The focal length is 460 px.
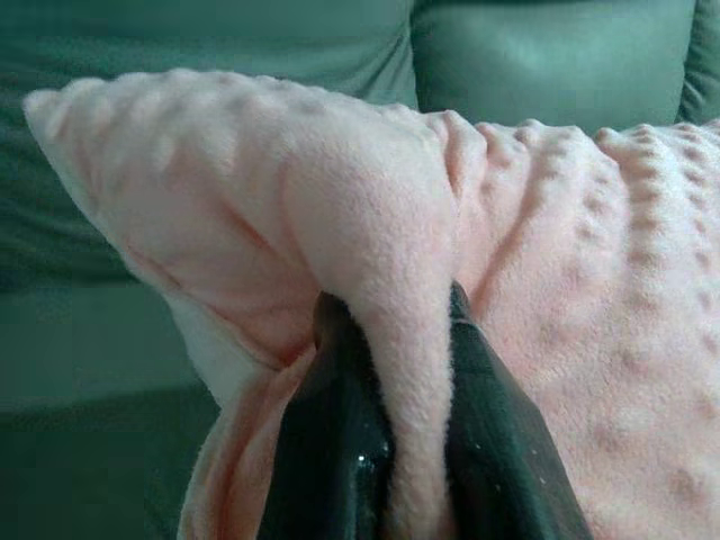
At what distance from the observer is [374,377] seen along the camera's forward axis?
0.061 m

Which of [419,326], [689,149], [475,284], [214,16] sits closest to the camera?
[419,326]

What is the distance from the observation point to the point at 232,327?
127 millimetres

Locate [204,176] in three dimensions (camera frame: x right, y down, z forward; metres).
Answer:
(-0.038, -0.022, 0.107)

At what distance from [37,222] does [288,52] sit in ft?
0.853

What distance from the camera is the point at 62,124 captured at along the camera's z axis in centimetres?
14.2

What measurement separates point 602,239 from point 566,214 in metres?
0.011

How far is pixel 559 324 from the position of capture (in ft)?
0.330

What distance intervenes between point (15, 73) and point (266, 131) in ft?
1.112

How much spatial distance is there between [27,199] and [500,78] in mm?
542

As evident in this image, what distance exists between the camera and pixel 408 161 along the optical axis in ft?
0.250

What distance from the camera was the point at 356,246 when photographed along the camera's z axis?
68 millimetres

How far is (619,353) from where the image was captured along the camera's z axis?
0.319ft

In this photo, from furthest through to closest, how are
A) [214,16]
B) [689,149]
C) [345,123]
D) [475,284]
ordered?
1. [214,16]
2. [689,149]
3. [475,284]
4. [345,123]

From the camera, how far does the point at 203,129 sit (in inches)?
4.41

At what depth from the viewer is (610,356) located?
0.318 ft

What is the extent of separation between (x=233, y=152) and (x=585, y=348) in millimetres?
88

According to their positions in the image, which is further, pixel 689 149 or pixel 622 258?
pixel 689 149

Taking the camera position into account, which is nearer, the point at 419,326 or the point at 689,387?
the point at 419,326

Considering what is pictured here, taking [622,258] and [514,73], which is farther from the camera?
[514,73]

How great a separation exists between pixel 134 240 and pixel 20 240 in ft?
1.053

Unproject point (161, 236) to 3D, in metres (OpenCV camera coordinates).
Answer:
(-0.055, -0.009, 0.123)

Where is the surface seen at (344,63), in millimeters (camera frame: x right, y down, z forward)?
(-21, -216, 476)
